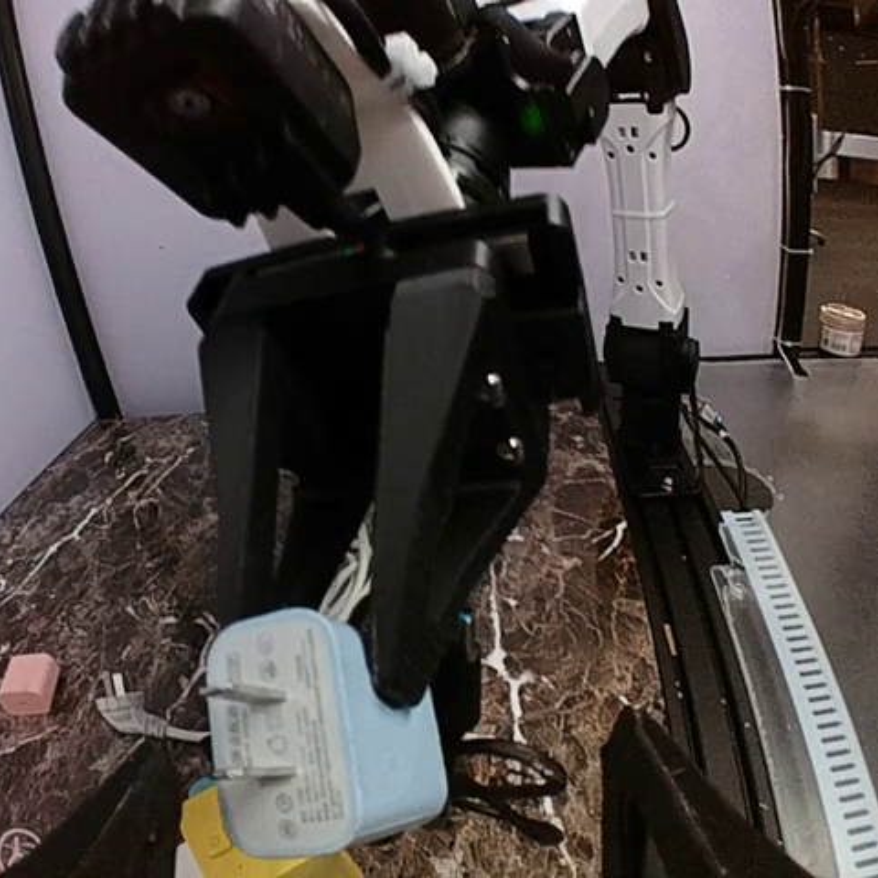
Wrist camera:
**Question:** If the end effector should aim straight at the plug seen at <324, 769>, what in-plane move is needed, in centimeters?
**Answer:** 0.6 centimeters left; 0.4 centimeters up

